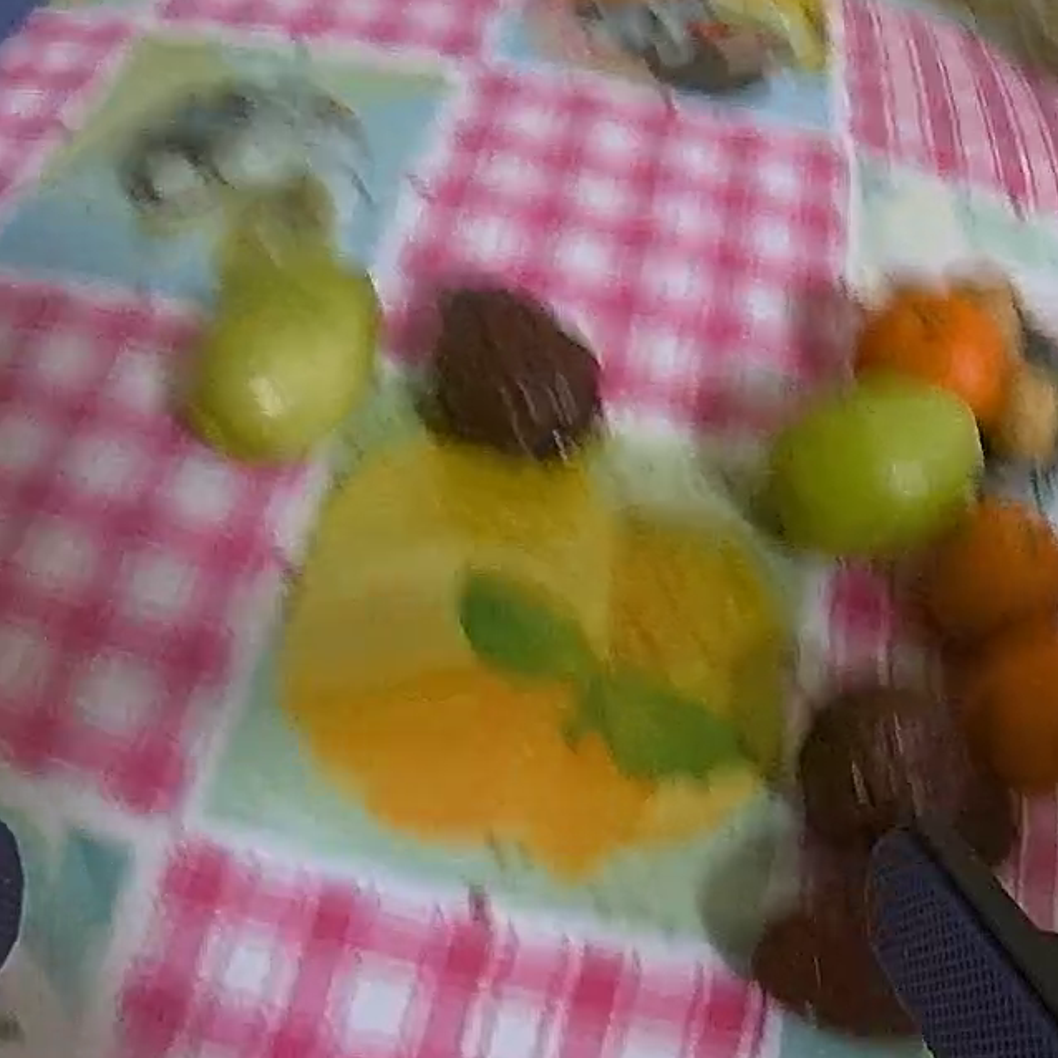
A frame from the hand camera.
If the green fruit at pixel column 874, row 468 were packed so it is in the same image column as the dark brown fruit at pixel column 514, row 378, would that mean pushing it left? Yes
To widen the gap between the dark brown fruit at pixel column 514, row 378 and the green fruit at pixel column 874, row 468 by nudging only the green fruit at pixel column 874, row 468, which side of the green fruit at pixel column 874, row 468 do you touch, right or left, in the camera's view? Left
